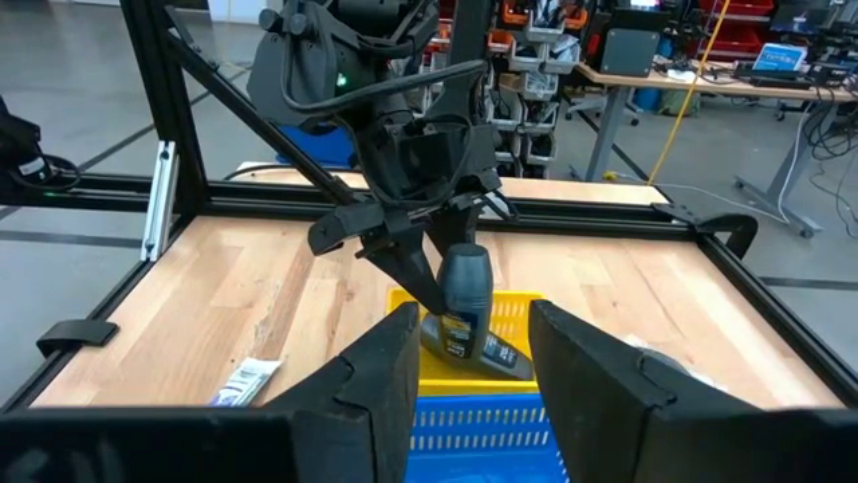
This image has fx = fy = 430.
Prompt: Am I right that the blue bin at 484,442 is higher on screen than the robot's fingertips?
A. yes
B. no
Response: B

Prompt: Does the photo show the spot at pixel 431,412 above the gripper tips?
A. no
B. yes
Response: A

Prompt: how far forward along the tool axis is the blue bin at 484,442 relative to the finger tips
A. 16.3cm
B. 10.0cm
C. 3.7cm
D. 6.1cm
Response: A

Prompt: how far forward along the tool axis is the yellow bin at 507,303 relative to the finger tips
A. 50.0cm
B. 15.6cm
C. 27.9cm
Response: C

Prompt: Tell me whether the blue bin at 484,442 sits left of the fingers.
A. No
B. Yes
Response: A

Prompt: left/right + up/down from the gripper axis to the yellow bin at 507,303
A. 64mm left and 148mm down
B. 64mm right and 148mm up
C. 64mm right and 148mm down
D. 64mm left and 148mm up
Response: C

